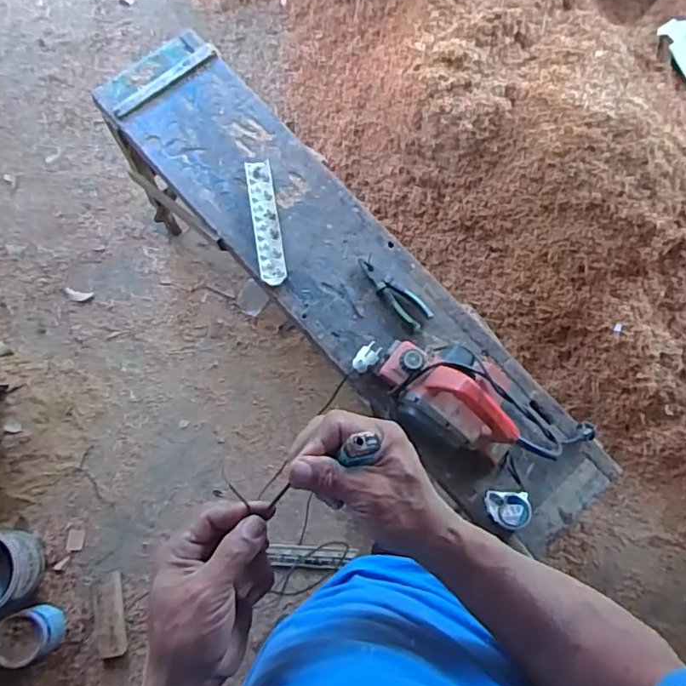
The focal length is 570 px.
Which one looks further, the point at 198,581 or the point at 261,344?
the point at 261,344

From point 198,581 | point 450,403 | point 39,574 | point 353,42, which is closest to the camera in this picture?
point 198,581

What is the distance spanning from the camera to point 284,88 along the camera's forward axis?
69.30 inches

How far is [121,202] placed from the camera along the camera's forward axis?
1716 millimetres

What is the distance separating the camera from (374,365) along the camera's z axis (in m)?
1.054

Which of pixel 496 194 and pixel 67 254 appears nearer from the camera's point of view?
pixel 496 194

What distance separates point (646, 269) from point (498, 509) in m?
0.731

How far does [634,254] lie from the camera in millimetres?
1307

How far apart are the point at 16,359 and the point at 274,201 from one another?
3.238 feet

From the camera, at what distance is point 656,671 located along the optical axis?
14.54 inches

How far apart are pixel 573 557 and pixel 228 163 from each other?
1242 mm

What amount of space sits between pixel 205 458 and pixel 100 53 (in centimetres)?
130.8

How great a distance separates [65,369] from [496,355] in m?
1.213

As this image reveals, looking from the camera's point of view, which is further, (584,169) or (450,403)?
(584,169)

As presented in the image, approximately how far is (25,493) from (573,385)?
1.476 m

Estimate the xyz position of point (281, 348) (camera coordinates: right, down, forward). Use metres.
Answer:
(-0.171, 0.016, 1.594)

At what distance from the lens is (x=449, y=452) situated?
1108 millimetres

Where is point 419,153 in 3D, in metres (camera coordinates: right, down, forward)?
(0.187, -0.464, 1.406)

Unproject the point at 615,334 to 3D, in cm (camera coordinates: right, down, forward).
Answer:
(64.8, -2.1, 133.5)

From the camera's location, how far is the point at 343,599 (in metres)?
0.518

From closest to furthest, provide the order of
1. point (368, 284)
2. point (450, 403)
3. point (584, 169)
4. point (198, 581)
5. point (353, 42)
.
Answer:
point (198, 581)
point (450, 403)
point (368, 284)
point (584, 169)
point (353, 42)

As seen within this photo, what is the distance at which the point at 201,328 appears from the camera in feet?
5.360

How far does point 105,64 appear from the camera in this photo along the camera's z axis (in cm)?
182.6
